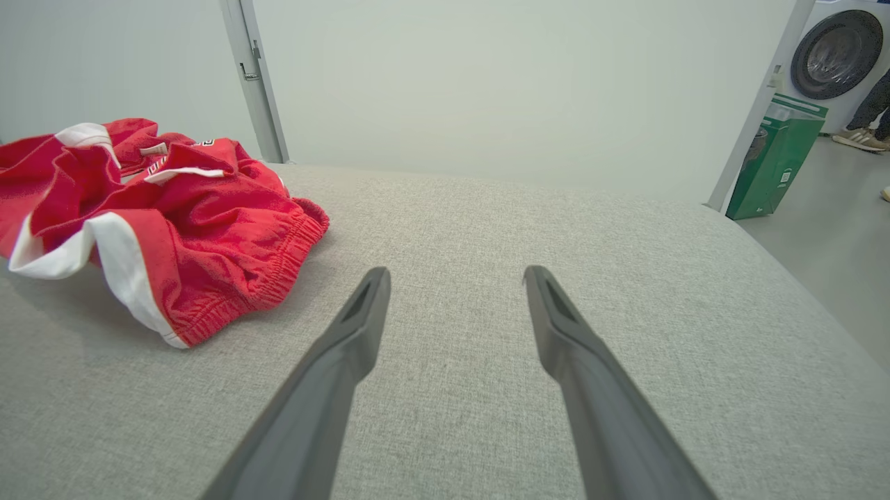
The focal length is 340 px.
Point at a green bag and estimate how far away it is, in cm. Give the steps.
Location: (793, 122)
Edges: (746, 217), (803, 100)
Apparent size = √((803 − 746)² + (217 − 100)²) = 130 px
True size ≈ 38.6 cm
Distance = focal length × true size / apparent size = 340 × 38.6 / 130 = 101.0 cm
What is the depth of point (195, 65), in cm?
70.9
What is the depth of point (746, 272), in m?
0.286
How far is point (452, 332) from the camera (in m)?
0.213
